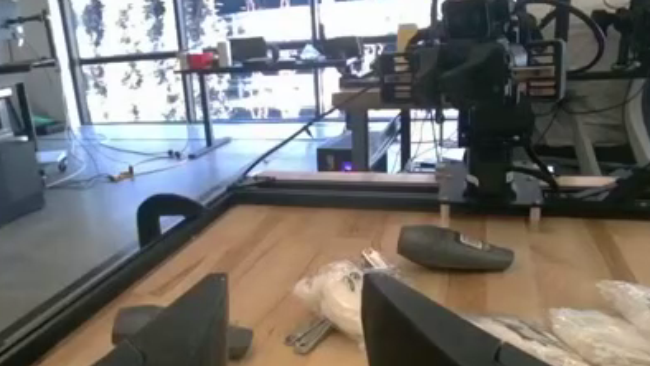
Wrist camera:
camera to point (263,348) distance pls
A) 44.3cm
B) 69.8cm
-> A) 44.3cm
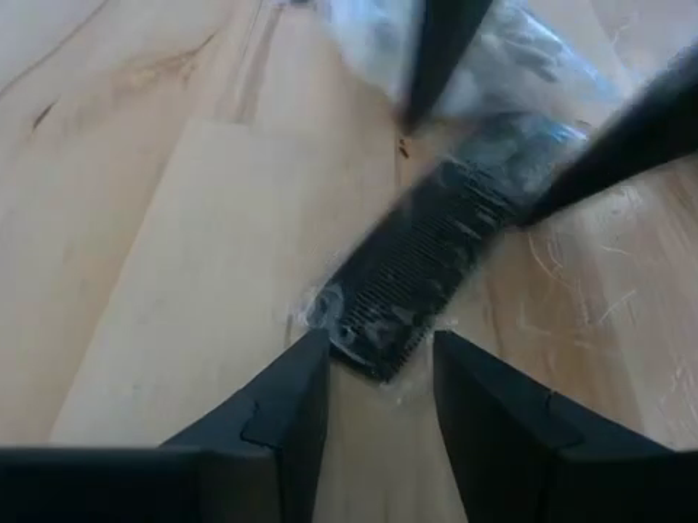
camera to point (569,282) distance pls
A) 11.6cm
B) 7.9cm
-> A) 11.6cm
